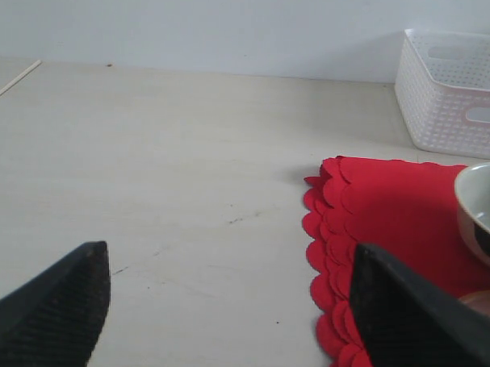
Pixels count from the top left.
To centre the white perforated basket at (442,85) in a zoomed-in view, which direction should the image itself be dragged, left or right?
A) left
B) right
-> A
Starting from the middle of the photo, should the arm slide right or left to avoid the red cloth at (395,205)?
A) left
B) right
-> A
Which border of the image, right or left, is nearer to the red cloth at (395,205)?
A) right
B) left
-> A
